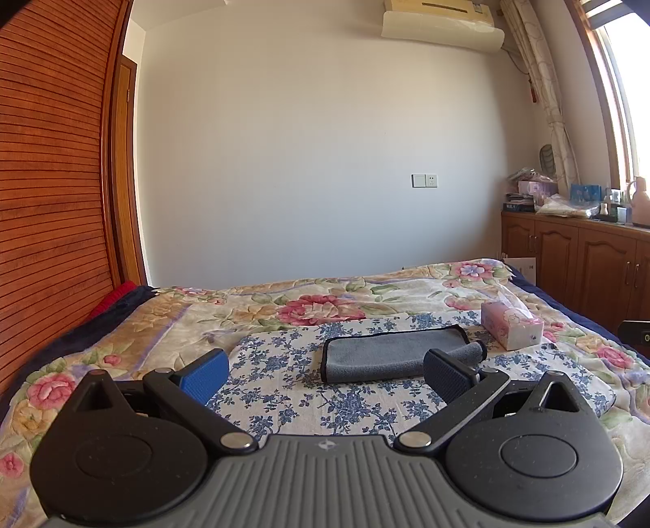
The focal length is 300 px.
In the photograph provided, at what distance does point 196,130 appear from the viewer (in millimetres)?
1663

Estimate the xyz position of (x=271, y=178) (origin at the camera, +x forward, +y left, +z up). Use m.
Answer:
(1.770, 0.354, 0.637)

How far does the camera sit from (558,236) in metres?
1.269

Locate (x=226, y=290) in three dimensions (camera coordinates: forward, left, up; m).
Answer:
(1.150, 0.401, -0.034)

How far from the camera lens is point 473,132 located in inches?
67.24

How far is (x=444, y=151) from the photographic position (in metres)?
1.747

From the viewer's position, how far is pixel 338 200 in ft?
5.962

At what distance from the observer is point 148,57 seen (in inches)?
58.20

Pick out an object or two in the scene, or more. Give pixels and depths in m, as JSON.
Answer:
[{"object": "bed", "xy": [284, 303], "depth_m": 0.998}, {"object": "grey towel", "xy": [396, 351], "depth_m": 0.564}, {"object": "blue-flowered cloth", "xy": [345, 402], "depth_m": 0.431}]

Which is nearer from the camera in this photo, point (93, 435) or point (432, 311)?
point (93, 435)

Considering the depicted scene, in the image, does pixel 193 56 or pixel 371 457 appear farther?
pixel 193 56

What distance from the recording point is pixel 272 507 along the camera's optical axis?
4.1cm

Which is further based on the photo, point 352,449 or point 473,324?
point 473,324

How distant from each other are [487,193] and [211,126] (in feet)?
6.208

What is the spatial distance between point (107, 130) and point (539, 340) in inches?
55.32

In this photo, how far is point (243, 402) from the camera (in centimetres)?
44.3

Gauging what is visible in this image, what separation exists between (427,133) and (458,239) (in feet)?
2.405

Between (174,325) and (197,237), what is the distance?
4.007 feet
